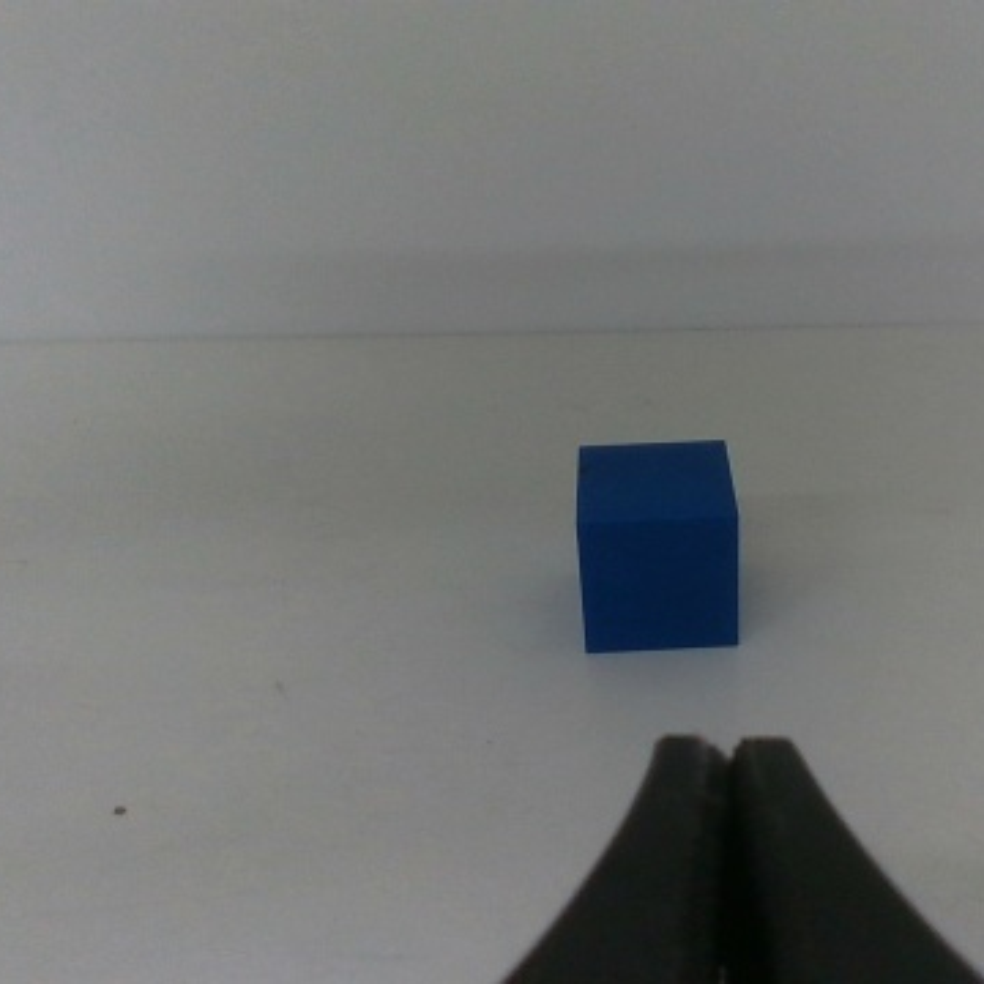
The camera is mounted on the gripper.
Measured sideways from the fingers, the position of the blue cube at <657, 517> is 0.3 in to the left.
Measured from the camera, the blue cube at <657, 517> is 14.9 in away.
